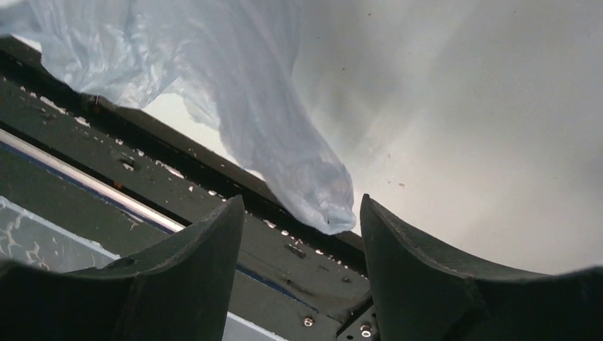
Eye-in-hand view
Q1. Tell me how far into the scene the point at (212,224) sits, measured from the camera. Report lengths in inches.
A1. 4.2 inches from the camera.

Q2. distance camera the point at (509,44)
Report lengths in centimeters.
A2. I'd say 17.2 centimeters.

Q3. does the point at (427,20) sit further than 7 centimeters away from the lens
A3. yes

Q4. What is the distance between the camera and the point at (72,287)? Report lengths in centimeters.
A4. 4.1 centimeters, roughly.

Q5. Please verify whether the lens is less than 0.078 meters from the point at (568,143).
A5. no

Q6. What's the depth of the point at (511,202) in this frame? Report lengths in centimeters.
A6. 21.5 centimeters, roughly.

